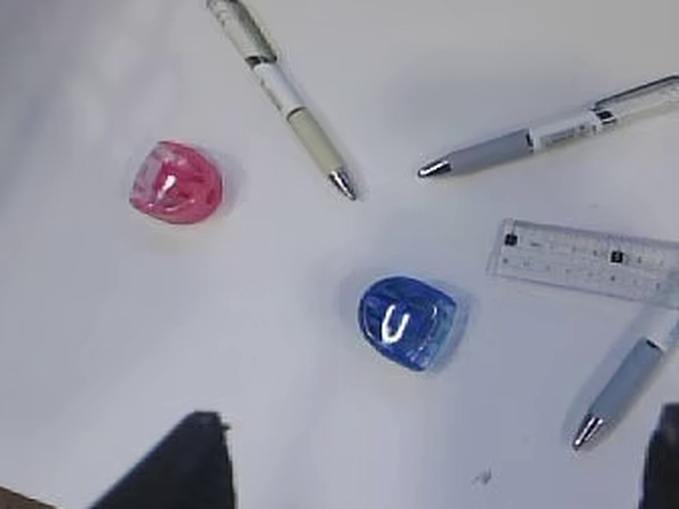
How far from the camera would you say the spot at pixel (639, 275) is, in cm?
43 centimeters from the camera.
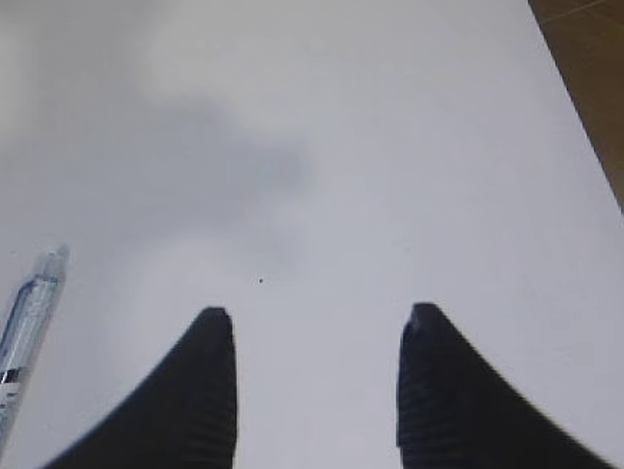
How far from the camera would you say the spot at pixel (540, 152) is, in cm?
37 centimeters from the camera.
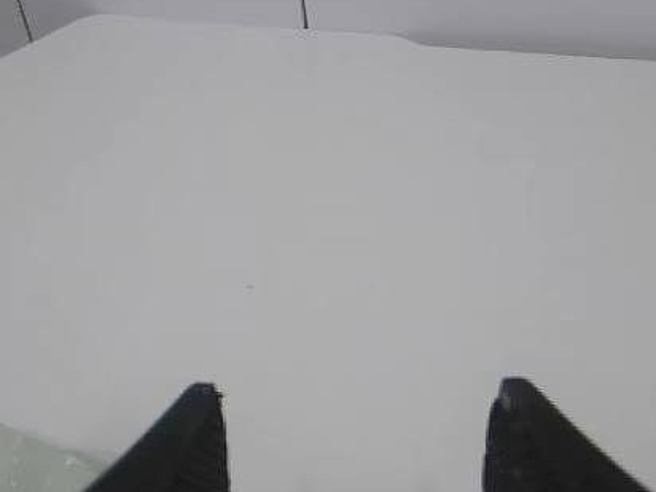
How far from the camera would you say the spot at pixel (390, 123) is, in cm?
65 centimeters from the camera.
